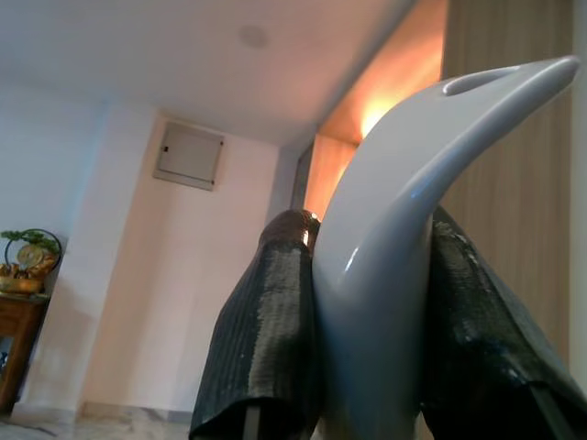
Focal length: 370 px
What distance is there between the handle near (394, 274) and pixel (411, 423) (cm)? Leave out the unit. Answer: 2.8
How far into the scene is pixel (299, 278), counting from the camera (cm)? Leave out the unit. Answer: 6.2
What distance separates the handle near (394, 274) from the camera (cm)? Leave out the unit. Answer: 5.8
Pixel (353, 395): less than 3 cm from camera? (yes/no) Answer: No
